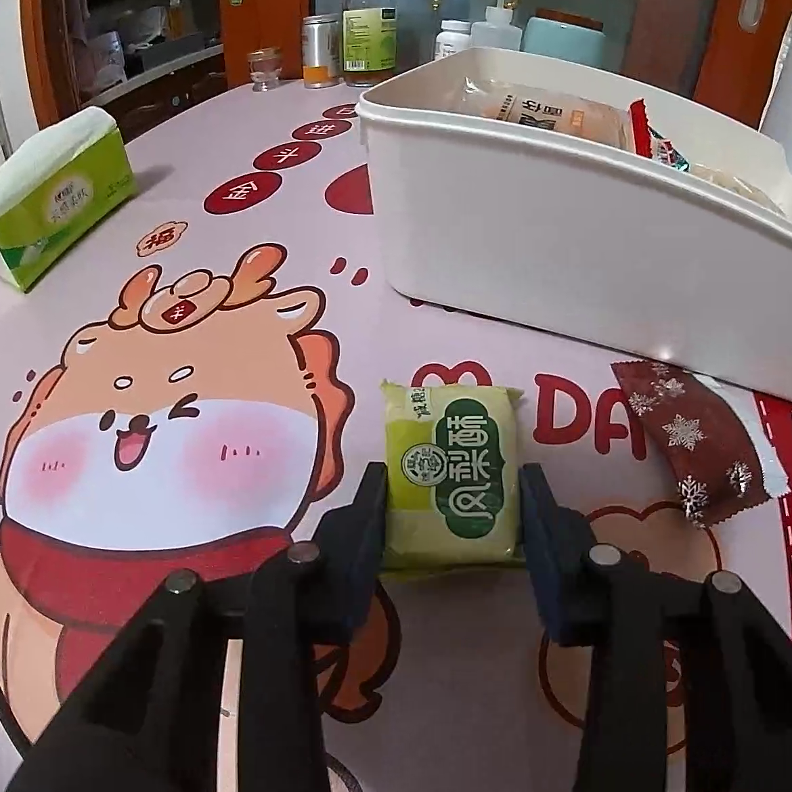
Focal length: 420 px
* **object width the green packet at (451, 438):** 3.6cm.
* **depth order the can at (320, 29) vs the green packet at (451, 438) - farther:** The can.
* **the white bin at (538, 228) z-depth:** 13.4cm.
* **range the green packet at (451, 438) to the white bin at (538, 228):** 7.6cm.
